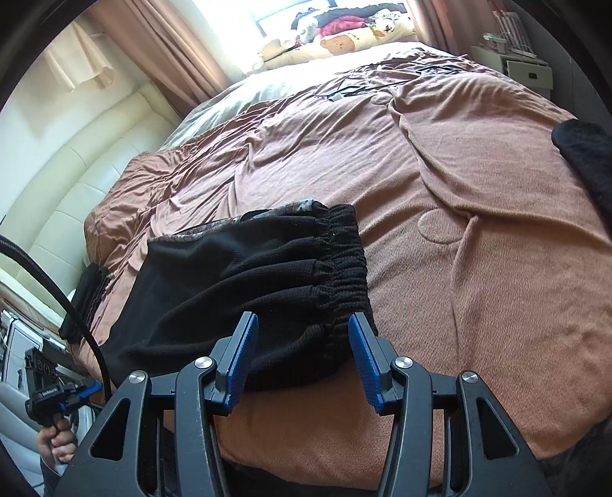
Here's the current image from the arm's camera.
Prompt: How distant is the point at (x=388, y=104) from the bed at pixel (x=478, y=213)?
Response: 307 millimetres

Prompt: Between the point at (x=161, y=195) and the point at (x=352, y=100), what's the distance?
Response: 653 millimetres

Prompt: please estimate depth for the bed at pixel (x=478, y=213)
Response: 186 millimetres

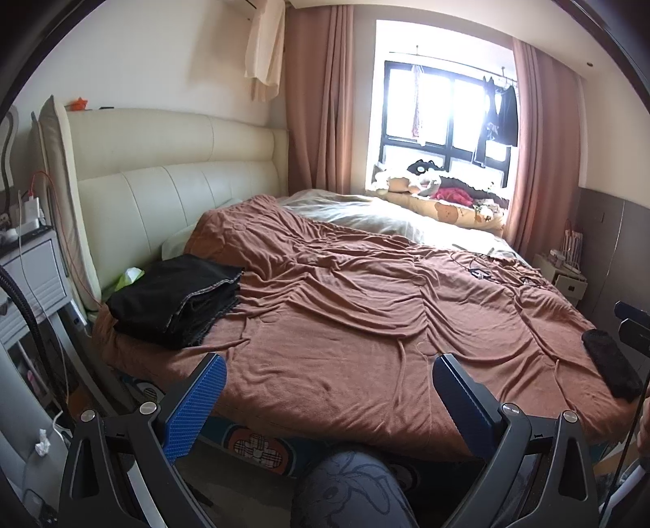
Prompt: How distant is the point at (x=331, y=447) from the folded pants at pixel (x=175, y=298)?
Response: 402 millimetres

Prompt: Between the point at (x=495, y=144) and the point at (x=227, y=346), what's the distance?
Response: 2807 millimetres

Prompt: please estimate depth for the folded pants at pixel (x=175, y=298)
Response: 432 millimetres

